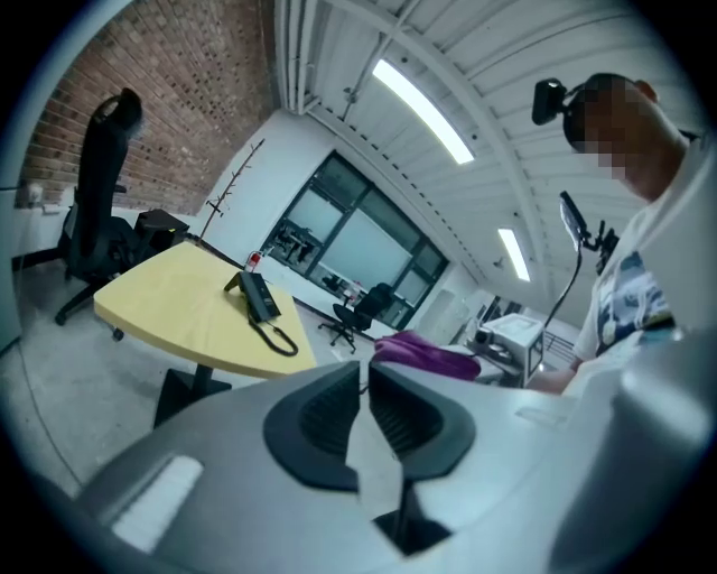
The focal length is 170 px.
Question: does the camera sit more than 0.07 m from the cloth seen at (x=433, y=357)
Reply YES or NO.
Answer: YES

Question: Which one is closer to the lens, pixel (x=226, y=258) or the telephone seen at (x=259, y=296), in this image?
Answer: telephone seen at (x=259, y=296)

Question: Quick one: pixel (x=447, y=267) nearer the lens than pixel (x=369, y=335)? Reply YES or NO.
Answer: NO

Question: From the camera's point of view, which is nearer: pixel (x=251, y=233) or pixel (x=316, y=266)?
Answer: pixel (x=251, y=233)

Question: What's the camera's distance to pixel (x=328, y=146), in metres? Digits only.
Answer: 2.24

